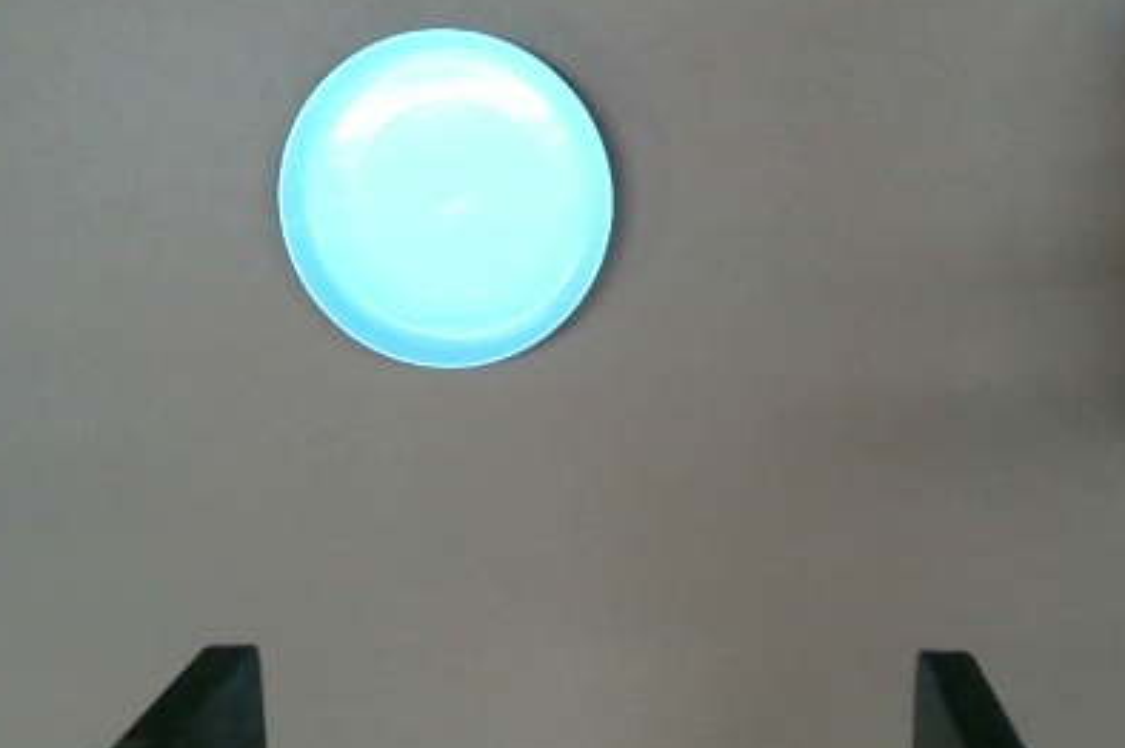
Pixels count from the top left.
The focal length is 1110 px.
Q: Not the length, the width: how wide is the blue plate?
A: 7.3 in
